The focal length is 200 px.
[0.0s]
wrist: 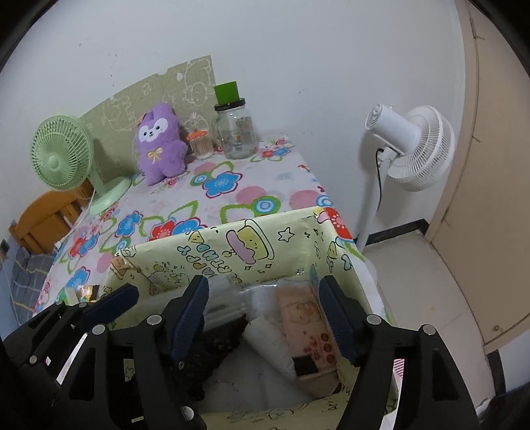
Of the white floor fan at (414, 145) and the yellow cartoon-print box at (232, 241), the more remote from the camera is the white floor fan.
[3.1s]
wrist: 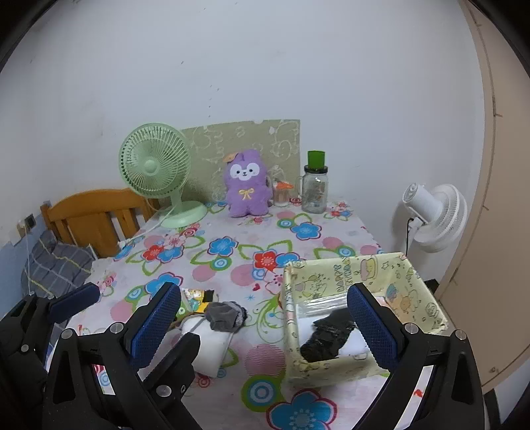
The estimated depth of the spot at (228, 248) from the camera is 487 mm.
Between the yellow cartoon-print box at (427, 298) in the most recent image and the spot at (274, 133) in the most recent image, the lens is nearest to the yellow cartoon-print box at (427, 298) in the most recent image.
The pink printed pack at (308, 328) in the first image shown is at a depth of 158 mm.
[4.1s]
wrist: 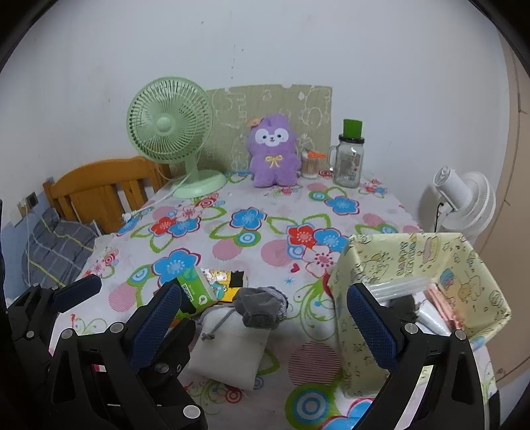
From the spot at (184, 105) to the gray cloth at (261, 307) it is 418 mm.
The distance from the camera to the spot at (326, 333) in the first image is 156 mm.
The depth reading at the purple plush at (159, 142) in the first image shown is 430 mm.
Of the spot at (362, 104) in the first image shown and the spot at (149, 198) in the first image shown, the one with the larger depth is the spot at (362, 104) in the first image shown.
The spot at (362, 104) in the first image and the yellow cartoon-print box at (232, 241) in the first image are 652 mm apart.
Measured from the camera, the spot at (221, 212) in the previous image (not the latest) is 665 mm away.
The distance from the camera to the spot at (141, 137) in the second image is 422 mm.
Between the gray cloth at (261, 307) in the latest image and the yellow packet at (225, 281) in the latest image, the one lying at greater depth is the yellow packet.
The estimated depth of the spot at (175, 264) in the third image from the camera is 319 mm.
